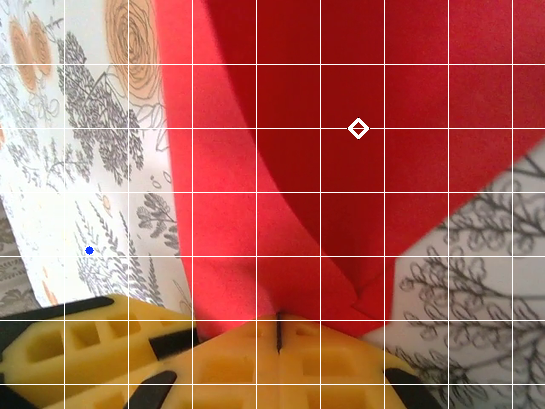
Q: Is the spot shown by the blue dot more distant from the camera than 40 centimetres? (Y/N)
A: N.
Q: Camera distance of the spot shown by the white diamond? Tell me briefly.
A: Depth: 5.8 centimetres.
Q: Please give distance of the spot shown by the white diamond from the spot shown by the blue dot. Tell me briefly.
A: About 21.8 centimetres apart.
